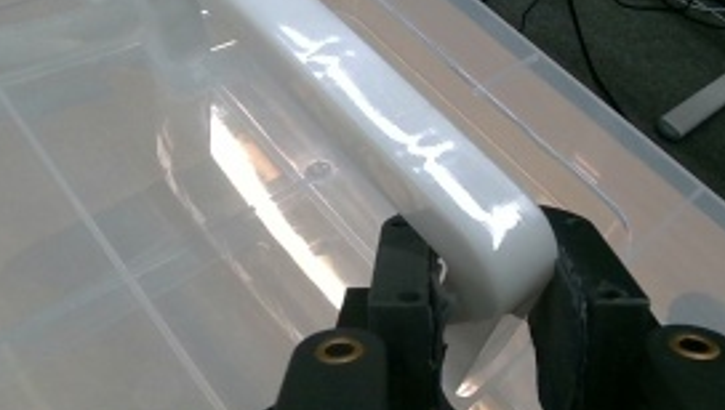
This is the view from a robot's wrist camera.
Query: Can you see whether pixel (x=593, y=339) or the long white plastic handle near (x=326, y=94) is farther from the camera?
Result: The long white plastic handle near (x=326, y=94).
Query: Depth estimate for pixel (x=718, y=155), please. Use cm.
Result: Approx. 128.4cm.
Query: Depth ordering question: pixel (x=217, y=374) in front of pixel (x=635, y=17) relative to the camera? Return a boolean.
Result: True
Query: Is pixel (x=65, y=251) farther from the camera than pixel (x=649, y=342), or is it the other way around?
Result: Pixel (x=65, y=251).
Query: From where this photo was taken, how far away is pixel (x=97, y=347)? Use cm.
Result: Approx. 29.6cm.
